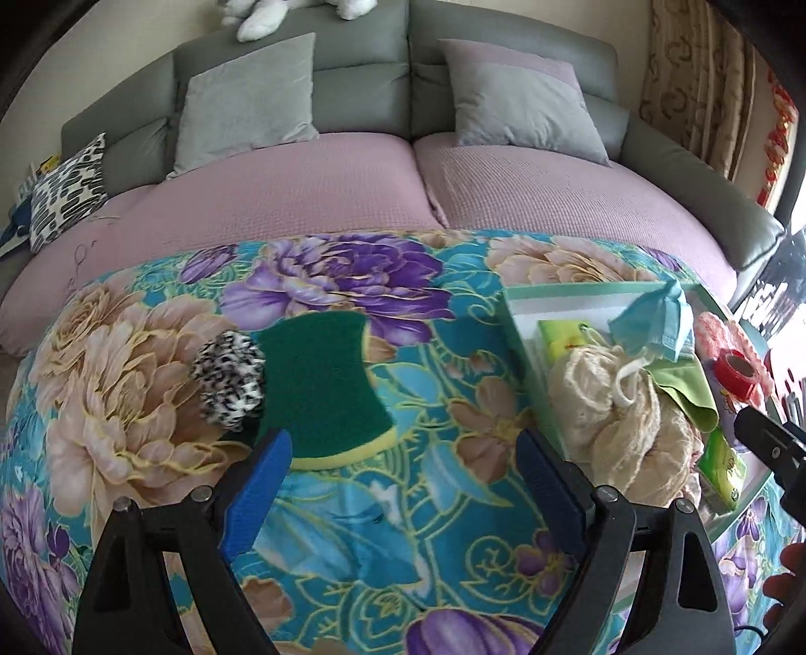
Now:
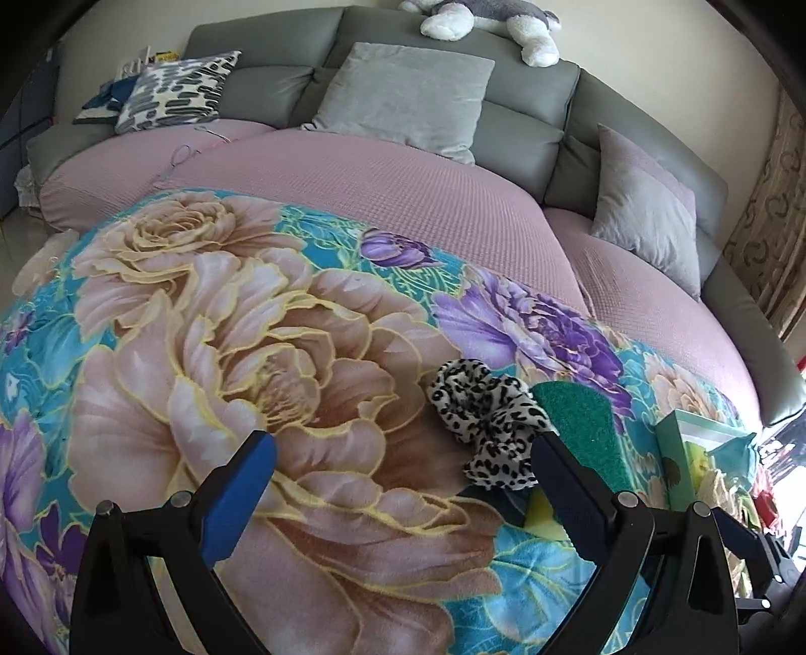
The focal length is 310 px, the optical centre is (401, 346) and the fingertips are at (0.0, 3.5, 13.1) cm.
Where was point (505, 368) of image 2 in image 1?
[273, 323]
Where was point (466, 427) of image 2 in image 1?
[209, 386]
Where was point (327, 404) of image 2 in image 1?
[148, 400]
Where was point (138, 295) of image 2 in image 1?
[63, 380]
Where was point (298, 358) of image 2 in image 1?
[137, 378]
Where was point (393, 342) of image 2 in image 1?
[190, 340]
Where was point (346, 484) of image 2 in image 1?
[156, 448]
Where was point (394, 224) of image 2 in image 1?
[231, 234]
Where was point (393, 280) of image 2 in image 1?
[196, 292]
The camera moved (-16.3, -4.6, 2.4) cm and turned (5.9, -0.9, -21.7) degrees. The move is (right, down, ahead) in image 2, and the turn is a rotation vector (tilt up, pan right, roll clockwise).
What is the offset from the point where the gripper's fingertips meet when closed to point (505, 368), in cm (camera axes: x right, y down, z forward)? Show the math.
Same point in image 1: (273, 323)
Lens distortion: small
Without the rotation = (273, 323) rotated by (-5.9, 0.9, 21.7) degrees = (291, 310)
Shift in x = 291 - 505 = -214 px
Pixels from centre = 291 - 401 = -110 px
Depth = (focal length · move right - pixels from centre · move ahead) / shift = (310 · (-16.3) - (-110) · 2.4) / (-214) = (-5053 - (-264)) / (-214) = -4789 / (-214) = 22.4 cm
Right of the camera ≈ 7.8 cm
Down from the camera ≈ 1.6 cm
Offset = (right, down, depth) - fingertips = (7.8, 1.6, 22.4) - (0.0, 3.5, 13.1) = (7.8, -1.9, 9.3) cm
Is that point where the fingertips would close? no
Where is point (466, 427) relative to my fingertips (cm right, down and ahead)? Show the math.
Same point in image 1: (209, 386)
Lens distortion: too large to triangulate
Estimated depth ≈ 15.5 cm
Right of the camera ≈ 3.4 cm
Down from the camera ≈ 4.2 cm
Offset = (right, down, depth) - fingertips = (3.4, 4.2, 15.5) - (0.0, 3.5, 13.1) = (3.4, 0.7, 2.4) cm
Is that point where the fingertips would close? no
